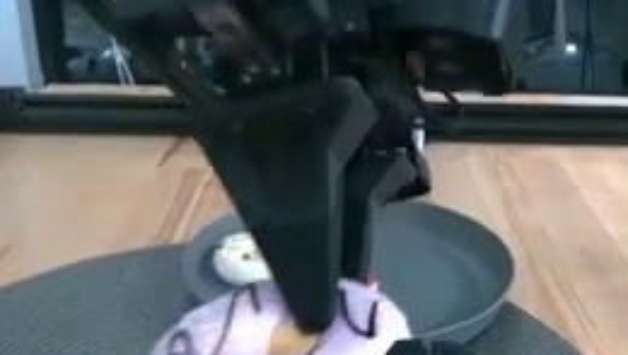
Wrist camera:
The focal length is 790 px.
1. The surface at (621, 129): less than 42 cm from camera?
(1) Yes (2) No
2
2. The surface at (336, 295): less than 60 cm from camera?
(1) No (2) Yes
2
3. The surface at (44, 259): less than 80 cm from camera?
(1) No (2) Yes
2
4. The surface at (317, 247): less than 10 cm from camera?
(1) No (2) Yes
1
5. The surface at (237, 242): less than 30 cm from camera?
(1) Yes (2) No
2
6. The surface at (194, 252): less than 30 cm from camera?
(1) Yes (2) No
2
